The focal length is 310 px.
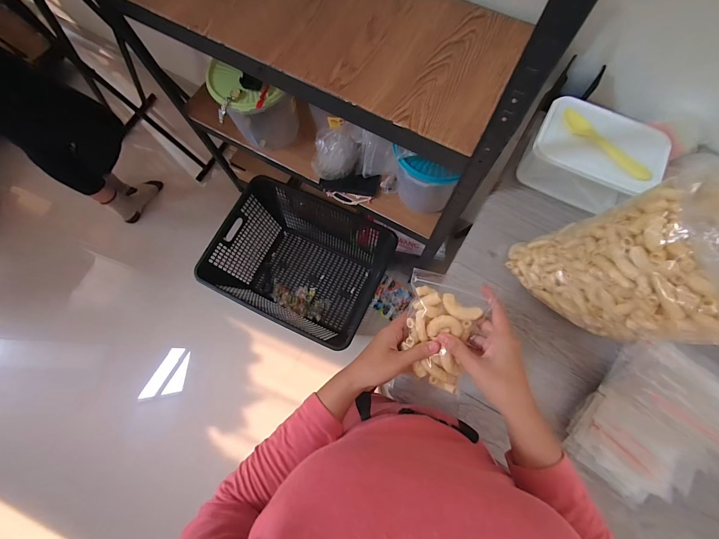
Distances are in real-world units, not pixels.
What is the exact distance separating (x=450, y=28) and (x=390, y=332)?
57.8cm

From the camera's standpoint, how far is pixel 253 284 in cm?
137.5

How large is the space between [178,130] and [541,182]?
2223mm

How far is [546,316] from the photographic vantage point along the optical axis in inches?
20.39

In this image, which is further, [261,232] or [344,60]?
[261,232]

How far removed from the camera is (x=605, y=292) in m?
0.369

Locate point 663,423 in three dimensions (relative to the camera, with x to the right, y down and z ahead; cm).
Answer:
(39.3, 20.0, 40.5)

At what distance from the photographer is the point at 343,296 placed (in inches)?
53.86

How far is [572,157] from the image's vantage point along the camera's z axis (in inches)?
19.75

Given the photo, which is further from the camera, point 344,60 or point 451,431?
point 344,60

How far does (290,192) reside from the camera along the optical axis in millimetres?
1193

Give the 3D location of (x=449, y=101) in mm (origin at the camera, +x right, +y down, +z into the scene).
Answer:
(155, -291, 540)

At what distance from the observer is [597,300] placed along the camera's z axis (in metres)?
0.383

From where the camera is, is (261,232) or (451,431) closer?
(451,431)

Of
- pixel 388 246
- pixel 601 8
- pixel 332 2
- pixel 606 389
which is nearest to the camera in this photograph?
pixel 606 389

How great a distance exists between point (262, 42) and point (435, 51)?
0.329 metres

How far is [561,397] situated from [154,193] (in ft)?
5.994

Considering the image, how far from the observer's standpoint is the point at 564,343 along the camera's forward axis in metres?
0.507

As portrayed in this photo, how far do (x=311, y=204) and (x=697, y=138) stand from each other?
40.82 inches

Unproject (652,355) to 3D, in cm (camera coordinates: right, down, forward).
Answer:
(40.4, 11.9, 43.3)

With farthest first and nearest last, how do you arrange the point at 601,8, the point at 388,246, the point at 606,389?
the point at 388,246 > the point at 601,8 > the point at 606,389

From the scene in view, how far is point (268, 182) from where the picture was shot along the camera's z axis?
1170 mm

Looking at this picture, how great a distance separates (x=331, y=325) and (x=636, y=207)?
1109mm
